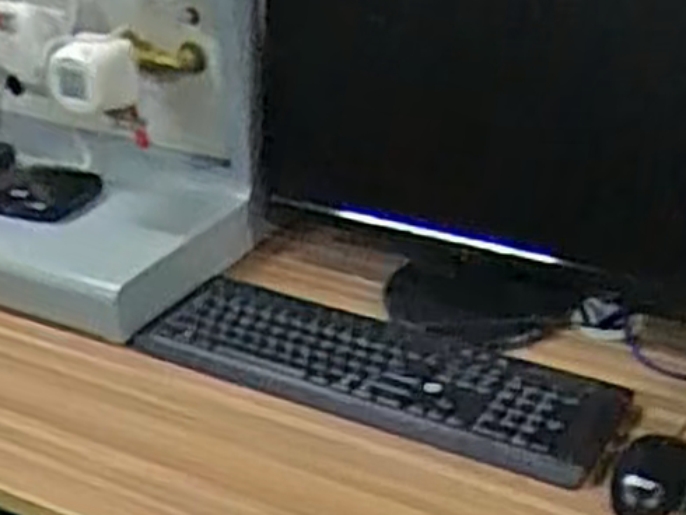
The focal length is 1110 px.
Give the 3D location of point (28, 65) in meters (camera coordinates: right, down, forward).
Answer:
(-0.347, -0.213, 1.290)

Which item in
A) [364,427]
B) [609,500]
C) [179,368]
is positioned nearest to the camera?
[609,500]

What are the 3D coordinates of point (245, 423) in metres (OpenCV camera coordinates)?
(-0.088, 0.151, 1.017)

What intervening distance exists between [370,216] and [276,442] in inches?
12.79

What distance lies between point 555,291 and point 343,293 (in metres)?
0.240

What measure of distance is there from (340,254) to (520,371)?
0.292 meters

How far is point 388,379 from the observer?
1.030 meters

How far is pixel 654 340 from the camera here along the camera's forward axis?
3.695 feet

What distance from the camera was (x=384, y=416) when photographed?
1001mm

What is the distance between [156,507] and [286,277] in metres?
0.406

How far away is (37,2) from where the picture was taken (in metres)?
1.313

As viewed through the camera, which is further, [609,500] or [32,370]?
[32,370]

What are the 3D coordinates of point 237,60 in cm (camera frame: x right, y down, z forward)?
(-11.4, -21.4, 124.8)

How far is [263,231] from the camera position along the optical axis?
1268 mm

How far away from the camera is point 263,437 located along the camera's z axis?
997mm

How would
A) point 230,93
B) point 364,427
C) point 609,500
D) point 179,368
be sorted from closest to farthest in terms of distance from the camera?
point 609,500
point 364,427
point 179,368
point 230,93

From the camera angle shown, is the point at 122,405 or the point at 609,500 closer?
the point at 609,500

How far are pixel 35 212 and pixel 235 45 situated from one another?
287 millimetres

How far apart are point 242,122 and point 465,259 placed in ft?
1.014

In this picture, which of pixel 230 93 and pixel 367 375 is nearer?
pixel 367 375

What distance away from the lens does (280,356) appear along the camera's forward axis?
3.558ft

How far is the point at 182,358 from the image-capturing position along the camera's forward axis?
43.86 inches

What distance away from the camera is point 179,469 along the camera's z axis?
3.178 feet
